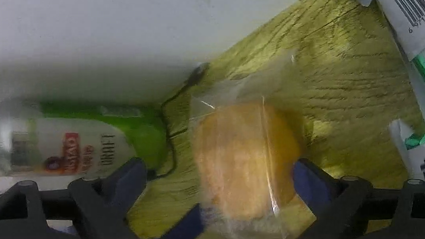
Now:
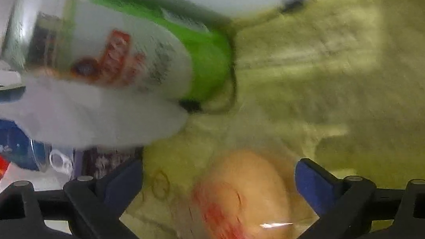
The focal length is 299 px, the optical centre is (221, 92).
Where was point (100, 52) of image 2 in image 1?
[60, 151]
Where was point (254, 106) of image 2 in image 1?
[189, 163]
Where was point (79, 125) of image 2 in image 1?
hidden
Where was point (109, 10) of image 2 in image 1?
[59, 119]
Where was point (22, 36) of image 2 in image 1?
[4, 149]
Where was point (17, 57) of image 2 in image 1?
[4, 165]
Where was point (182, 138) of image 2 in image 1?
[150, 202]
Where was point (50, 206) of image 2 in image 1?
on the gripper
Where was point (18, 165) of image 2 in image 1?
out of view
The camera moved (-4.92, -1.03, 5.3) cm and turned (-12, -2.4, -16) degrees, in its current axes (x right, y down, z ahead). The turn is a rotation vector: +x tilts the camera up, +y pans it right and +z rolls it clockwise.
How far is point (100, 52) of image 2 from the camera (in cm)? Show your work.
In image 1: (60, 151)
Lens distortion: too large to triangulate
Depth by eye ~ 15.6 cm
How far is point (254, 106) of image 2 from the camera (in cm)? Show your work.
In image 1: (189, 163)
Lens distortion: small
Without the rotation = (189, 163) rotated by (12, 2.4, 16) degrees = (193, 90)
Shift in x = 193 - 254 = -61 px
Pixels from centre = 193 - 221 = -28 px
Depth = (focal length * move right - pixels from centre * move ahead) / shift = (299 * (-4.92) - (-28) * 5.3) / (-61) = (-1471.08 - (-148.4)) / (-61) = -1322.68 / (-61) = 21.7 cm
